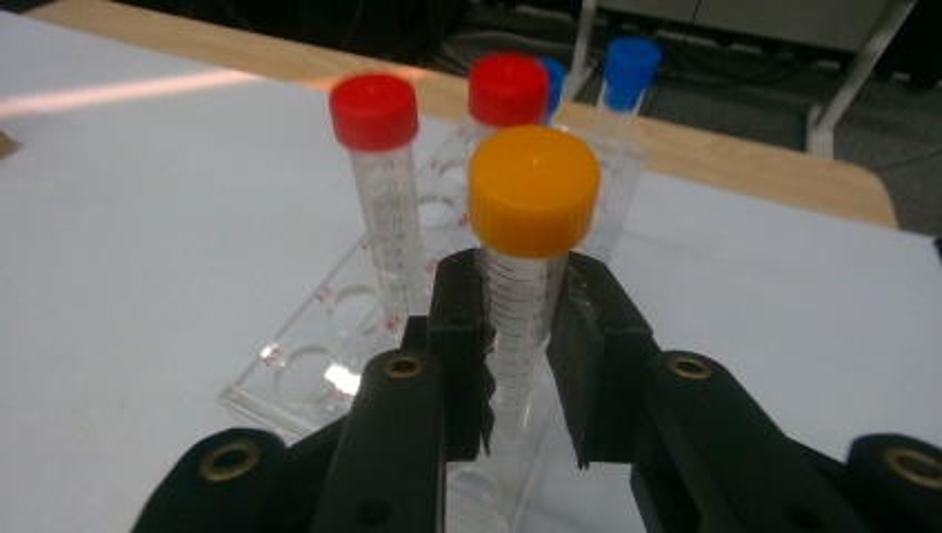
1. Check the length of the blue cap @ x=632, y=61. Tell me briefly.
I'd put the blue cap @ x=632, y=61 at 0.022 metres.
2. gripper aperture needed for the blue cap @ x=632, y=61? Tell me briefly.
It measures about 0.014 metres.
3. Which is the closer of the two, the red cap @ x=374, y=112 or the orange-capped tube @ x=534, y=165? Tell me briefly.
Going with the orange-capped tube.
4. From the blue cap @ x=632, y=61, how far is the orange-capped tube @ x=534, y=165? Tell me briefly.
They're about 0.112 metres apart.
